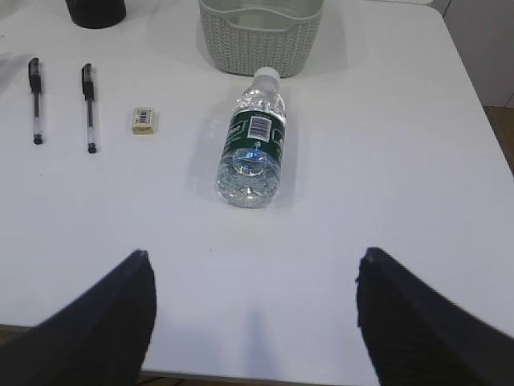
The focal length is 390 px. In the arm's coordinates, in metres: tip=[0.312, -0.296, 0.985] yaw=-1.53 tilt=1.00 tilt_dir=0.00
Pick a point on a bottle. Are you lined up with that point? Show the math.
Bottle: pixel (249, 169)
Going straight down, the gripper lands at: (234, 364)
Offset right in the image: about 0.010 m
Offset up in the image: about 0.157 m
Image right, in the arm's axes = (cos(yaw), sin(yaw)) = (cos(-1.53), sin(-1.53)) = (0.041, -0.999)
Image up, in the arm's axes = (-sin(yaw), cos(yaw)) = (0.999, 0.041)
Move = offset right * image right + offset up * image up = 0.010 * (0.041, -0.999) + 0.157 * (0.999, 0.041) = (0.157, -0.004) m
Goal = tip + move = (0.312, -0.296) + (0.157, -0.004) = (0.469, -0.300) m
Distance to move = sqrt(0.157^2 + (-0.004)^2) = 0.157 m
Lined up (within 0.02 m)? 0.157 >= 0.02, so no
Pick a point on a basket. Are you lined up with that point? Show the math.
Basket: pixel (250, 35)
Going straight down, the gripper lands at: (234, 364)
Offset right in the image: about 0.014 m
Offset up in the image: about 0.345 m
Image right, in the arm's axes = (cos(yaw), sin(yaw)) = (cos(-1.53), sin(-1.53)) = (0.041, -0.999)
Image up, in the arm's axes = (-sin(yaw), cos(yaw)) = (0.999, 0.041)
Move = offset right * image right + offset up * image up = 0.014 * (0.041, -0.999) + 0.345 * (0.999, 0.041) = (0.345, 0.000) m
Goal = tip + move = (0.312, -0.296) + (0.345, 0.000) = (0.657, -0.296) m
Distance to move = sqrt(0.345^2 + 0.000^2) = 0.345 m
Lined up (within 0.02 m)? 0.345 >= 0.02, so no
